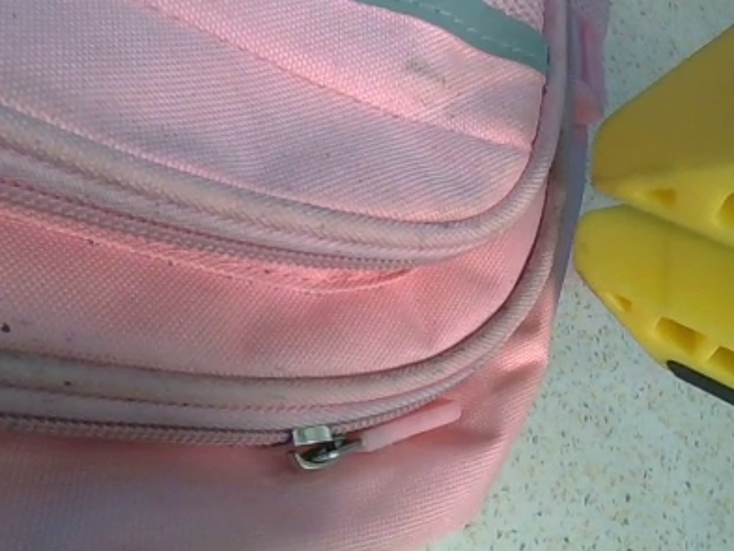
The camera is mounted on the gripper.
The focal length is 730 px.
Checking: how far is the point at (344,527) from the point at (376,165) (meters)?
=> 0.067 m.
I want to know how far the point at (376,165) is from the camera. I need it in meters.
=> 0.130 m.
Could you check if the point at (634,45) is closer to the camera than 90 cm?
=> Yes.
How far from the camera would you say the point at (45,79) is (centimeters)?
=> 9.6 cm.
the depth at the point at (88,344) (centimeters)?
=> 10.3 cm.
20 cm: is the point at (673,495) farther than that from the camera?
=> Yes.
